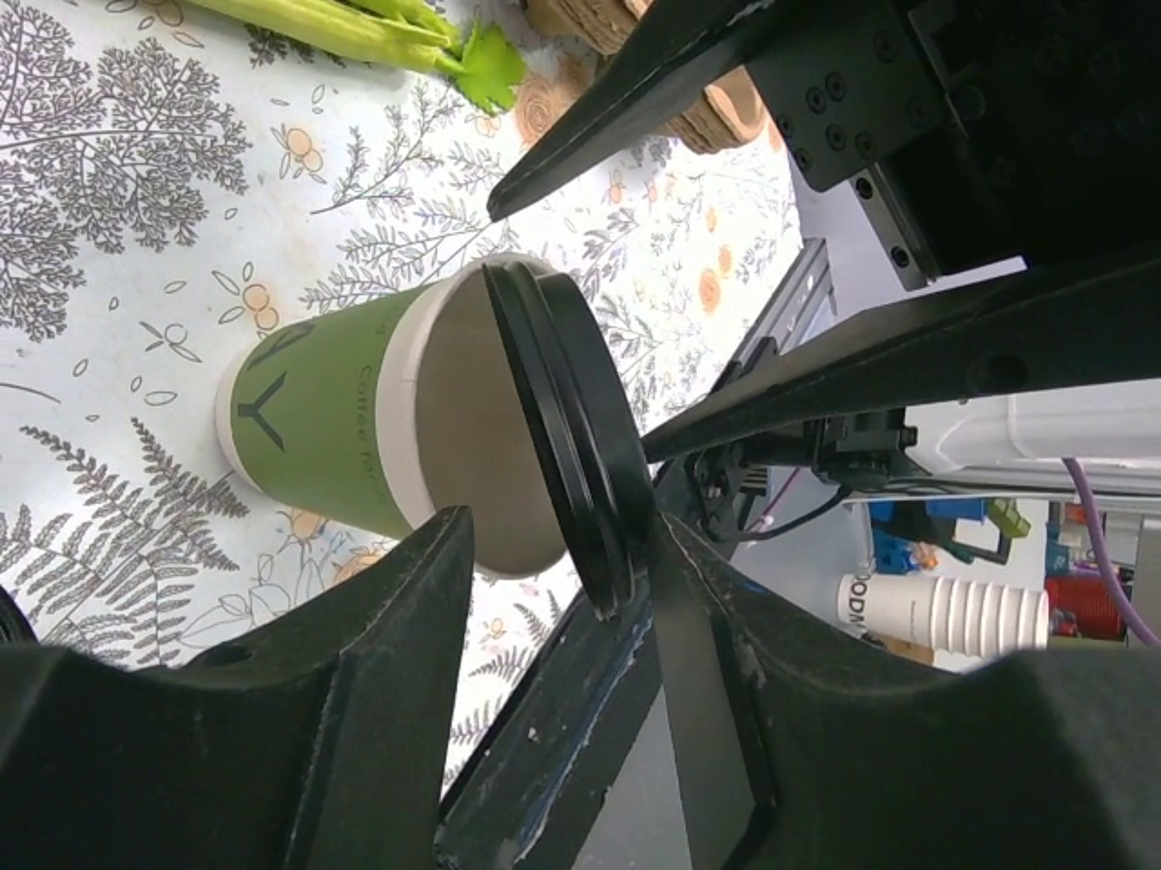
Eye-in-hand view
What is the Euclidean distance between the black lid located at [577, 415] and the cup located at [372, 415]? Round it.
5 cm.
